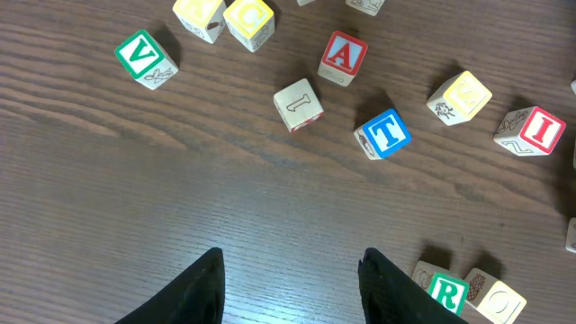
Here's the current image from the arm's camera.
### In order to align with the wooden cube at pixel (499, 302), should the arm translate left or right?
Right

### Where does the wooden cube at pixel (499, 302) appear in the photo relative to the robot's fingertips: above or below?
Below

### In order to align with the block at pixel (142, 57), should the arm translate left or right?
Left

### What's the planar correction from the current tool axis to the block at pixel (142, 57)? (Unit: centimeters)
11.4 centimeters to the left, then 4.6 centimeters up

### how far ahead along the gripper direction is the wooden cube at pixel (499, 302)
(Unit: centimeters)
8.5 centimeters

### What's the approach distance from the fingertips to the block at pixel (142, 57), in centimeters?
16.6 centimeters

